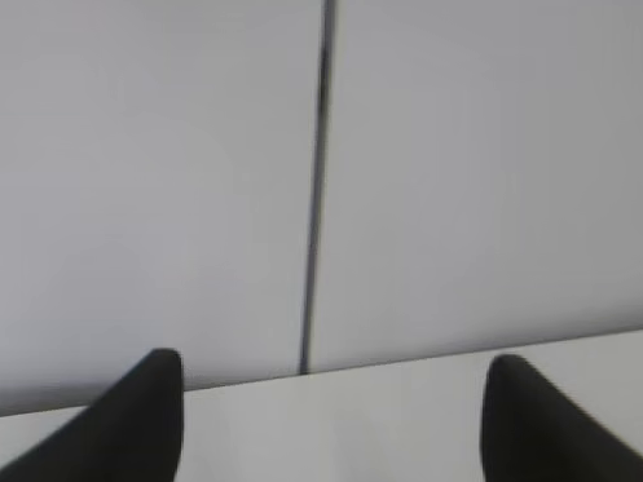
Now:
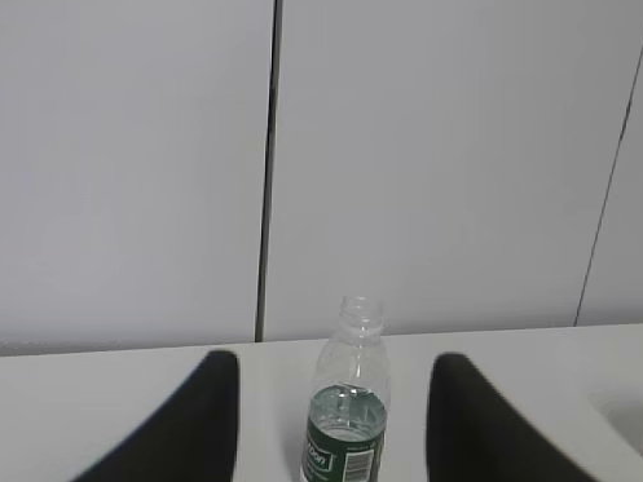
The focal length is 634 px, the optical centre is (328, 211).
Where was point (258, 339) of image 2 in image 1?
[304, 370]
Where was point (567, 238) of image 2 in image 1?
out of view
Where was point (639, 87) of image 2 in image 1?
out of view
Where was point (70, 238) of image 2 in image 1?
[38, 282]
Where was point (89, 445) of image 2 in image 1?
out of view
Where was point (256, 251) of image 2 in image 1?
[304, 274]
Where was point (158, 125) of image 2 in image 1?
[154, 126]
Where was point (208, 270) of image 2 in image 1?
[239, 301]
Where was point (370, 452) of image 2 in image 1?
out of view
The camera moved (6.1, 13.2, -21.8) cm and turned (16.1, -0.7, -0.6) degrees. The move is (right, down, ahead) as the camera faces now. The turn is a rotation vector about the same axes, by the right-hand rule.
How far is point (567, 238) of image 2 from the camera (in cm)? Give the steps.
Match in image 1: out of view, so can't triangulate
Depth ≈ 74.9 cm
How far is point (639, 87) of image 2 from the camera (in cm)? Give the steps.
Match in image 1: out of view, so can't triangulate
Depth ≈ 69.1 cm
